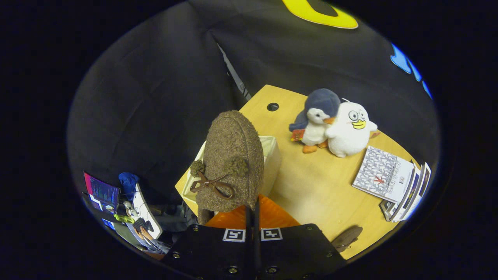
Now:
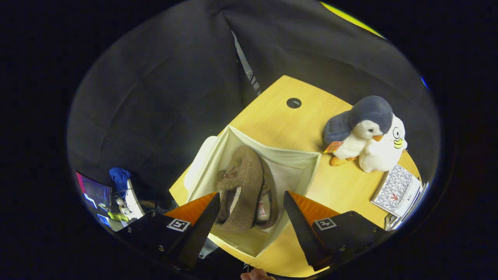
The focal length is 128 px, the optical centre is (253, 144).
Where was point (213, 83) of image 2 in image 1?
[208, 96]
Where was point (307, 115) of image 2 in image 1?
[284, 115]
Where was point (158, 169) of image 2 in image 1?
[164, 173]
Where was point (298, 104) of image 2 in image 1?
[277, 107]
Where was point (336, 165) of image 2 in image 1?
[309, 152]
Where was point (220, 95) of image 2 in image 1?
[216, 106]
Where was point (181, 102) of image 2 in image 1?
[183, 114]
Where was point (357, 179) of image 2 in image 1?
[332, 164]
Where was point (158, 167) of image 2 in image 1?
[164, 172]
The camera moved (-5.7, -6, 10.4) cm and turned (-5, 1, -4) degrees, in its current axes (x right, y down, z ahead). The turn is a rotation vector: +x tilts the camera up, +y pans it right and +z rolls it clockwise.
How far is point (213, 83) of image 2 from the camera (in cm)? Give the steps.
Match in image 1: (208, 96)
Lens distortion: too large to triangulate
Depth: about 62.1 cm
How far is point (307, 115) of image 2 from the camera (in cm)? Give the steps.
Match in image 1: (284, 115)
Lens distortion: too large to triangulate
Depth: about 40.8 cm
